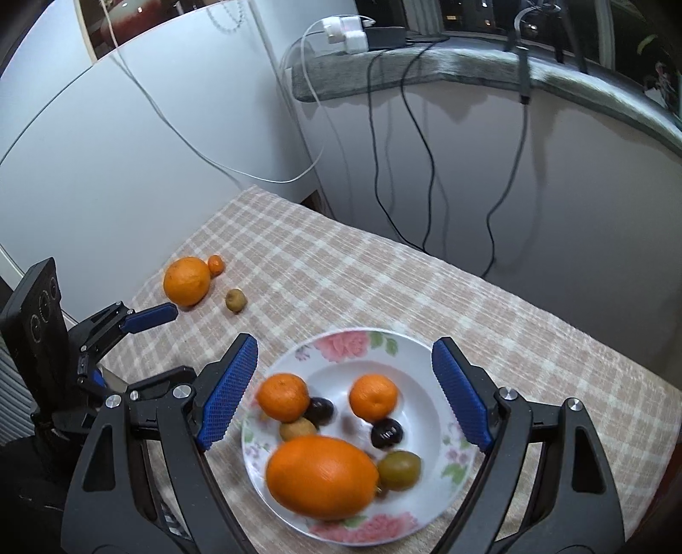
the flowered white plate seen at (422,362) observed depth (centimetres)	18.8
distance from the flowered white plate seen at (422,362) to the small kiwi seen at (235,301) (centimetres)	21.8
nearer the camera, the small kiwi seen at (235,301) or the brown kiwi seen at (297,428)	brown kiwi
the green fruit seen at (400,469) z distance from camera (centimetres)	13.5
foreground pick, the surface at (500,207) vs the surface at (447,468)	surface at (447,468)
